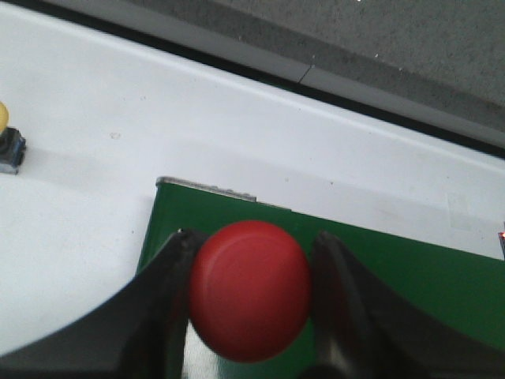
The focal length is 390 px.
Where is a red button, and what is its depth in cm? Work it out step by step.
Location: (249, 286)
Edge pixels: (250, 221), (250, 362)
Apparent span = 362 - 221 = 141 px
Actual span ≈ 3.9 cm
Depth = focal length · actual span / apparent span = 390 · 3.9 / 141 = 10.8 cm
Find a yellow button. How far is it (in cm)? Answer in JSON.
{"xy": [4, 114], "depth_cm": 27.7}
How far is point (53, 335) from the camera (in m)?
0.067
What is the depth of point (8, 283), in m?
0.300
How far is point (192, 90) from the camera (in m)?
0.419
